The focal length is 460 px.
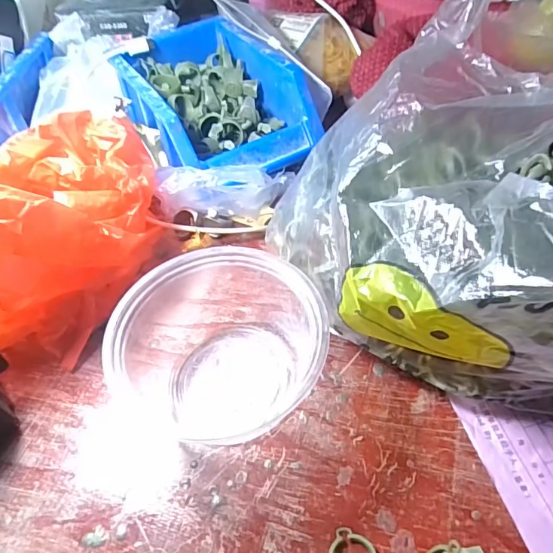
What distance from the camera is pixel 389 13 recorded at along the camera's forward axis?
0.48m

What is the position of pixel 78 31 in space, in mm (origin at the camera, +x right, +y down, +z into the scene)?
(-200, -248, 468)

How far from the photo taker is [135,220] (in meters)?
0.30

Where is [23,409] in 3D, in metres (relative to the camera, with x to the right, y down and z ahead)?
(-0.158, 0.083, 0.289)

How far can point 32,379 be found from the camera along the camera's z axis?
0.994ft

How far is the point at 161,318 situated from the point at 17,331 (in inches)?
3.57

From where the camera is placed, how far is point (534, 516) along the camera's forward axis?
0.757 ft

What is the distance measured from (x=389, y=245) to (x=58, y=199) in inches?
7.75

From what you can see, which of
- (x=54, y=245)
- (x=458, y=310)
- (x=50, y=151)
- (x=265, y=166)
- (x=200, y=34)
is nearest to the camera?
(x=458, y=310)

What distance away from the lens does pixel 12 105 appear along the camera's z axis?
1.354 feet

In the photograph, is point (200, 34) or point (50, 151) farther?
point (200, 34)

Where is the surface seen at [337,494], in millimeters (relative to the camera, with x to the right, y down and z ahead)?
(32, 115, 244)

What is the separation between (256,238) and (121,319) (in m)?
0.15

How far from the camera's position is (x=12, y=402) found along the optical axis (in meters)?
0.29

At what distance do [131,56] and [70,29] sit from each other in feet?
0.32

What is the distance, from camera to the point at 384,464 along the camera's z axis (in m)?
0.25

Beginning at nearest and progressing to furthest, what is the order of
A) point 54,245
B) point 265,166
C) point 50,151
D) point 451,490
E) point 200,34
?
1. point 451,490
2. point 54,245
3. point 50,151
4. point 265,166
5. point 200,34

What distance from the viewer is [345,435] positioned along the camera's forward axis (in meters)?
0.26

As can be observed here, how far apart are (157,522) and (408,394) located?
15.7 centimetres

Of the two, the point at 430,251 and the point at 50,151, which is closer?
the point at 430,251

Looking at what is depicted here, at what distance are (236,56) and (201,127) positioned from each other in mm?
83

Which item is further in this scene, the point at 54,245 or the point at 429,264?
the point at 54,245

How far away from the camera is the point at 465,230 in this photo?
0.20 meters
